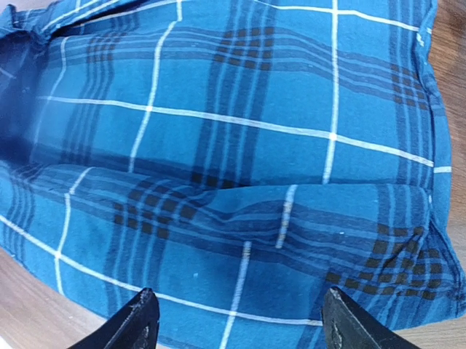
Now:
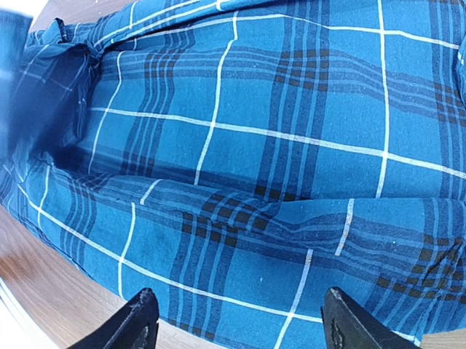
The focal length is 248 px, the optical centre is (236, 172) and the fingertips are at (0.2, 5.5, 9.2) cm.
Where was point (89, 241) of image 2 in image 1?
[29, 236]
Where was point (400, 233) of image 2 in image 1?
[349, 222]
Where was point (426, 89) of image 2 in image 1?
[381, 70]
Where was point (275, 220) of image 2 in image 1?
[206, 209]
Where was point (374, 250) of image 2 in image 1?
[319, 242]
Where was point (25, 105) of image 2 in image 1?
out of view
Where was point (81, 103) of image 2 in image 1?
[26, 92]
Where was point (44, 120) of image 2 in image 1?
out of view
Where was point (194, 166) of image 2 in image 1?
[127, 153]
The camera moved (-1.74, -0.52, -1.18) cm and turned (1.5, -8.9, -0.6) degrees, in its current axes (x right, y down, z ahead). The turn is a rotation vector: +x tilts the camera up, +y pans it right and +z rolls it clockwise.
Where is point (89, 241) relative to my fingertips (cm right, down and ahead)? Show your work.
Same point in image 1: (29, 236)
Lens distortion: too large to triangulate
Estimated depth ≈ 17.7 cm
Right of the camera ≈ -12.3 cm
Down from the camera ≈ 5.8 cm
Offset = (right, down, depth) - fingertips = (-12.3, 5.8, 17.7) - (0.2, 5.5, 9.2) = (-12.5, 0.3, 8.5) cm
Between the fingers? no
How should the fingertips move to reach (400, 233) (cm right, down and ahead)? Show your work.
Same point in image 1: (349, 222)
Lens distortion: too large to triangulate
Estimated depth ≈ 10.3 cm
Right of the camera ≈ 8.3 cm
Down from the camera ≈ 3.0 cm
Offset = (right, down, depth) - fingertips = (8.3, 3.0, 10.3) - (0.2, 5.5, 9.2) = (8.1, -2.5, 1.1) cm
Between the fingers? no
